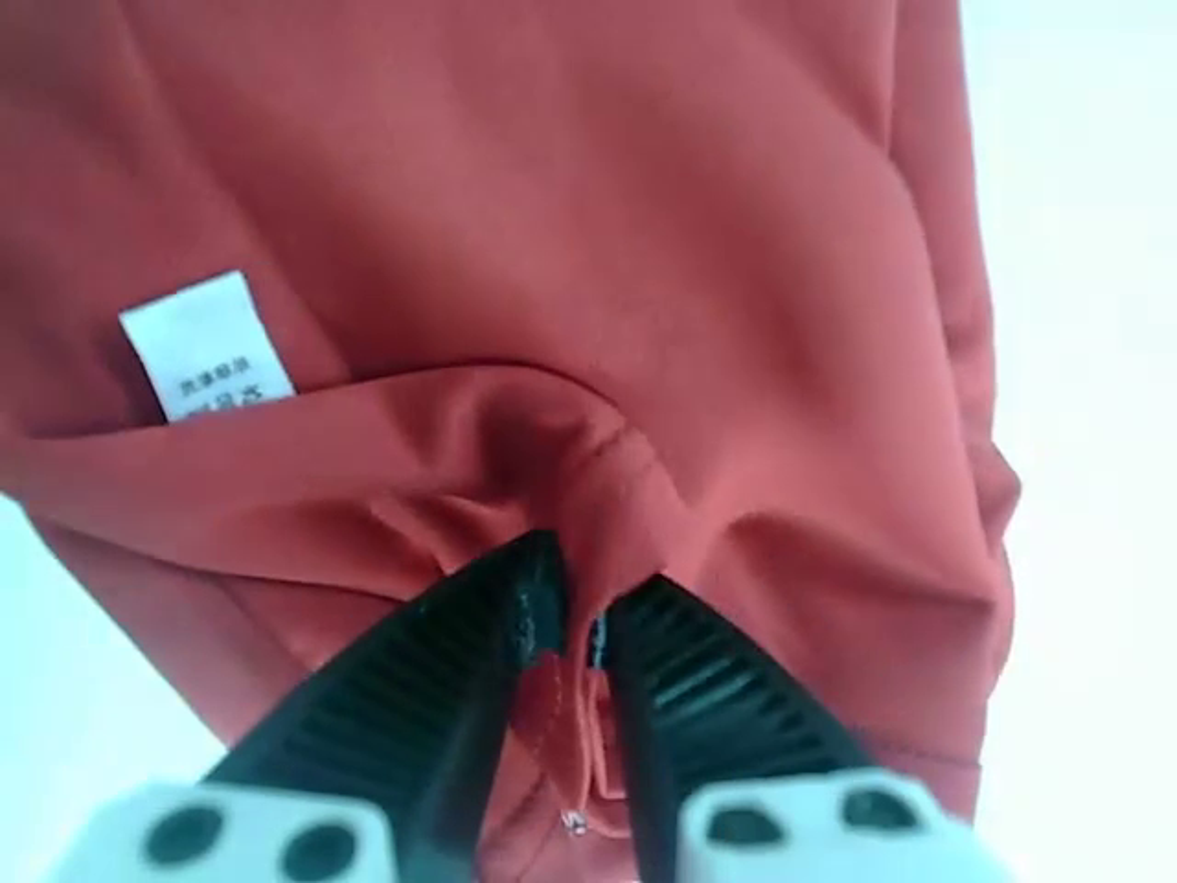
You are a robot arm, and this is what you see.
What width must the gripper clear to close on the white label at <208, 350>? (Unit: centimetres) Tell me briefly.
Measured across, the white label at <208, 350> comes to 1.9cm.

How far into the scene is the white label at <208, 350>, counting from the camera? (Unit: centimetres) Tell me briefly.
Measured from the camera, the white label at <208, 350> is 12.7cm away.

